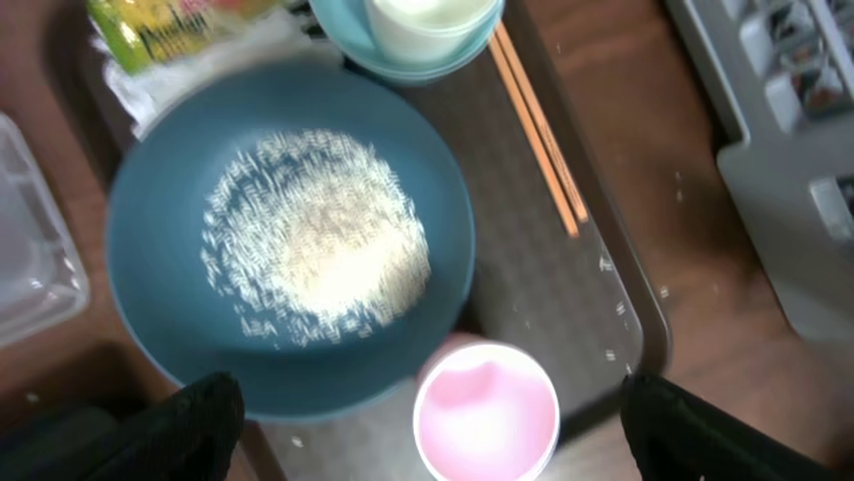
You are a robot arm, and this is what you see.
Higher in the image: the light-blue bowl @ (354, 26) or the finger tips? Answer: the light-blue bowl @ (354, 26)
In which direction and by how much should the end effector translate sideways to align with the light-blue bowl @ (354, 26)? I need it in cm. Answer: 4.5 cm to the left
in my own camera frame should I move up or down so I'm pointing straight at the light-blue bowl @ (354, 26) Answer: up
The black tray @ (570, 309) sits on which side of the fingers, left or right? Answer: right
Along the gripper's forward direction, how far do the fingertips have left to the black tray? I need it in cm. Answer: 19.0 cm
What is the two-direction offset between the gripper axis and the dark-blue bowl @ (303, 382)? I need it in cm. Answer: 7.7 cm to the left, 12.2 cm down
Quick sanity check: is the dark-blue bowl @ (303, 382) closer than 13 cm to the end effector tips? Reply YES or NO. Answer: NO
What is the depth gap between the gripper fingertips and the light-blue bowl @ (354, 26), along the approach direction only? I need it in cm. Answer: 21.8 cm
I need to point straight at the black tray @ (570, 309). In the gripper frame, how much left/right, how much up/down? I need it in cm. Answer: 10.2 cm to the right, 11.1 cm down
